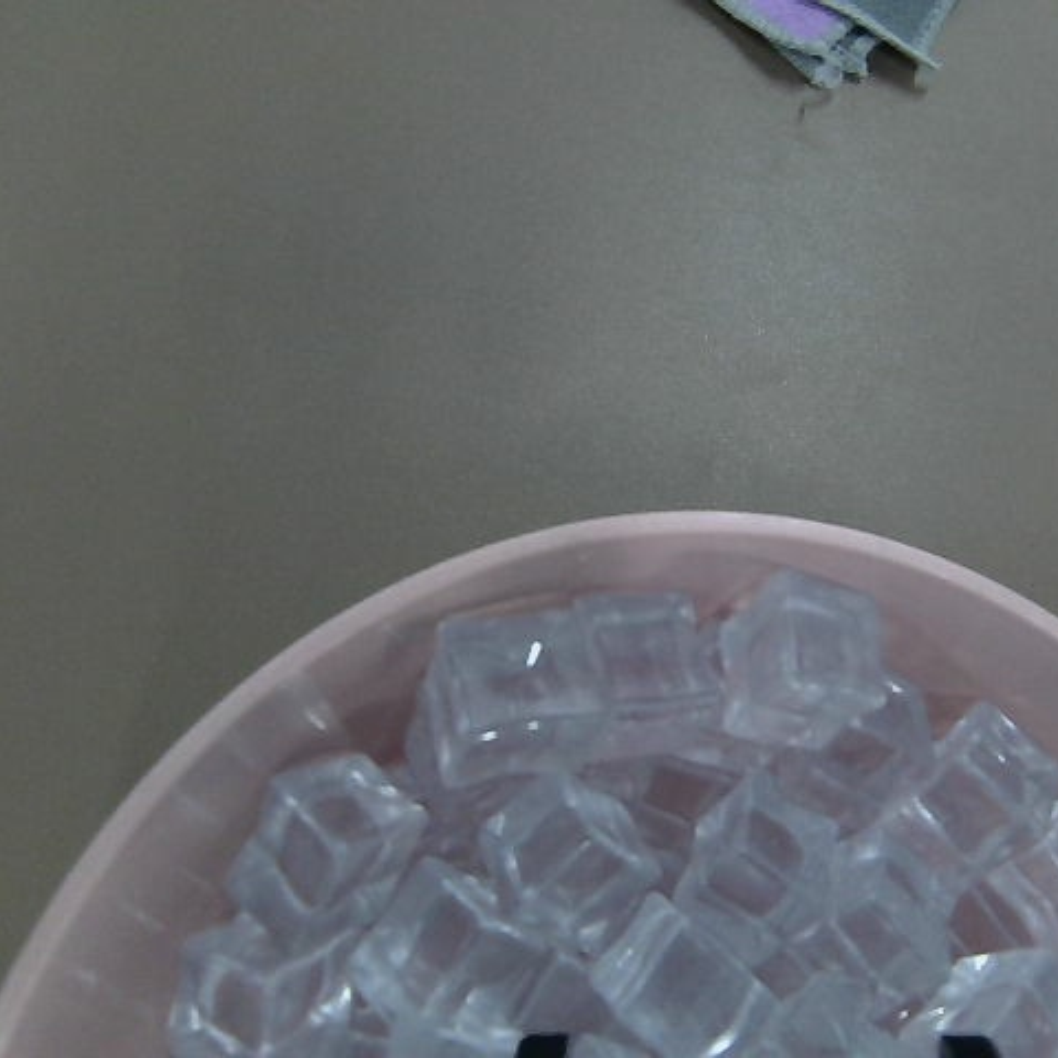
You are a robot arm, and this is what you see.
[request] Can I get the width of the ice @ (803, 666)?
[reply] 2.6 cm
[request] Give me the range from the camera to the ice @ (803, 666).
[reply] 17.0 cm
